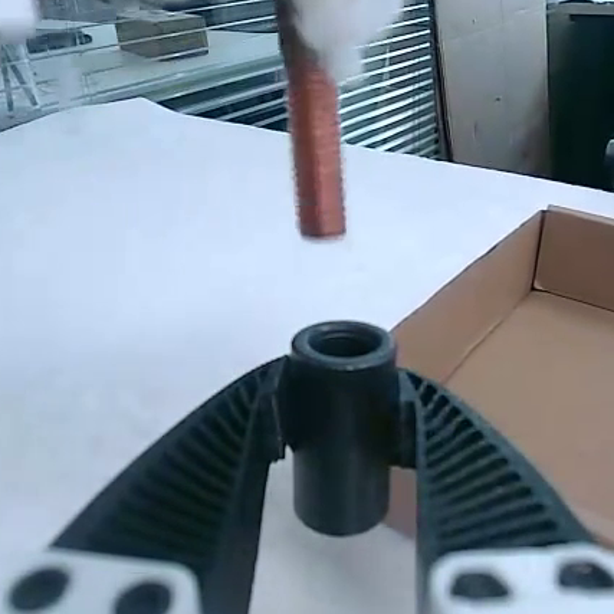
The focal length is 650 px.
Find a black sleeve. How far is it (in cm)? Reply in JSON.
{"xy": [342, 433], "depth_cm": 12.0}
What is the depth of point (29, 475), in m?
0.228
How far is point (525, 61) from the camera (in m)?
1.180
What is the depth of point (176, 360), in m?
0.283
